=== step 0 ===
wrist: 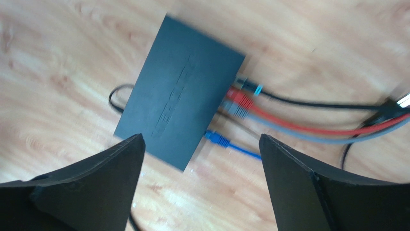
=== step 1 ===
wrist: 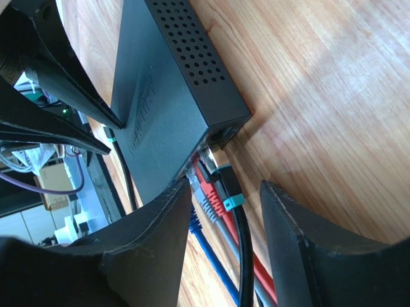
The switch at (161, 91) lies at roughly 17 cm from the camera.
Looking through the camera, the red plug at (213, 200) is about 16 cm away.
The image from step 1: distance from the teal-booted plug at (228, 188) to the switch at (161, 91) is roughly 7 cm
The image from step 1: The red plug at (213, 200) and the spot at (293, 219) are 7 cm apart.
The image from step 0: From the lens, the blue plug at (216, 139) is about 26 cm away.
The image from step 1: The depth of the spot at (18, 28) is 17 cm.
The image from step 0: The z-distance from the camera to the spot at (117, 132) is 26 cm.
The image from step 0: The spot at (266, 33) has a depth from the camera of 24 cm.
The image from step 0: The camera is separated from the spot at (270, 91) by 26 cm.
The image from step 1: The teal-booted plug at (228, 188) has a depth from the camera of 15 cm.
